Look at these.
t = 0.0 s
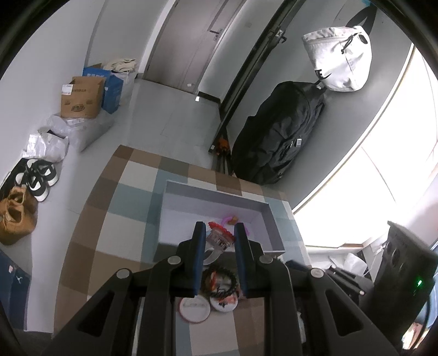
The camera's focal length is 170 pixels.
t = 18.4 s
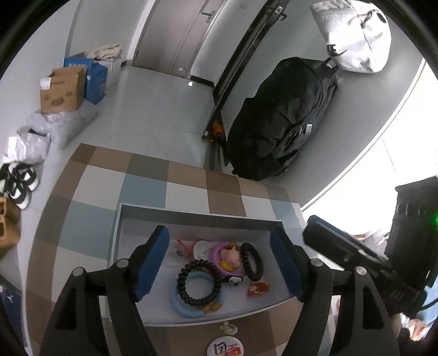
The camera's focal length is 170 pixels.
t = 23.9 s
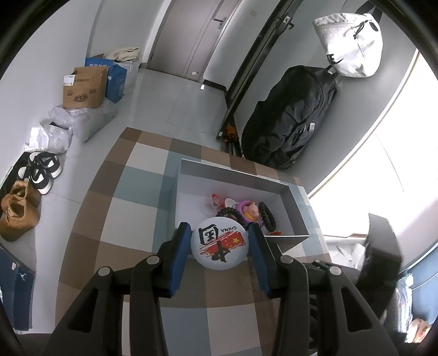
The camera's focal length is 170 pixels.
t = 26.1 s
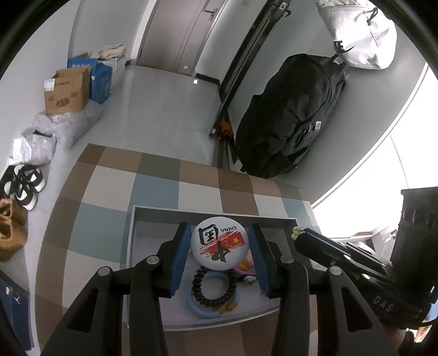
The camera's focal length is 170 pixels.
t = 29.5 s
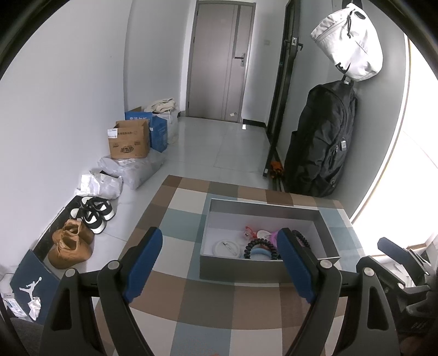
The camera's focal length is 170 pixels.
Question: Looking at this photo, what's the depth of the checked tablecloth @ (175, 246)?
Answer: The depth is 23.4 cm.

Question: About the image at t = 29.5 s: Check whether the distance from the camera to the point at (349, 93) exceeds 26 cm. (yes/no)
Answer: Yes

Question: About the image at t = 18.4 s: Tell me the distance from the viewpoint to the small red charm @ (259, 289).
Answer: I'd say 17.6 cm.

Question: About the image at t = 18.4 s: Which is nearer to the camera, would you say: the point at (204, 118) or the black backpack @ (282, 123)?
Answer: I'd say the black backpack @ (282, 123).

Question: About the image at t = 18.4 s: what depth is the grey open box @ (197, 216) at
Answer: 15.7 cm or so.

